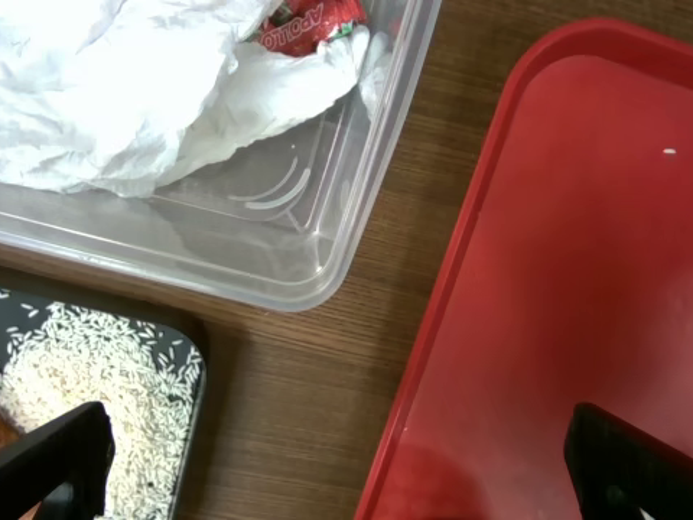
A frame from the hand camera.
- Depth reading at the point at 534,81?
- 24 centimeters
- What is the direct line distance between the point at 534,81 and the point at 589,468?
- 21 centimeters
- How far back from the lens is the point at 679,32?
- 25 centimeters
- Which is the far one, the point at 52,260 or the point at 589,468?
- The point at 52,260
